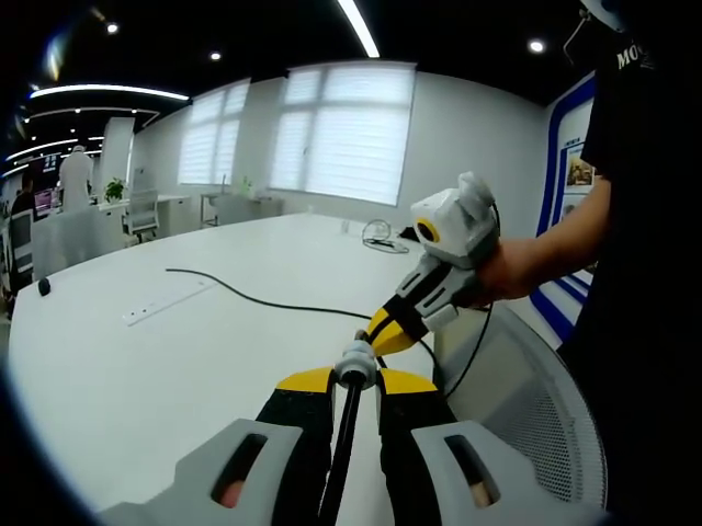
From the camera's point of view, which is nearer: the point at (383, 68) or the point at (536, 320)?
The point at (536, 320).
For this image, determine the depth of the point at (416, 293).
0.25 m.
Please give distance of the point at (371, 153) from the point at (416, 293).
2.47 m.
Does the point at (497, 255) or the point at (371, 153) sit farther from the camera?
The point at (371, 153).
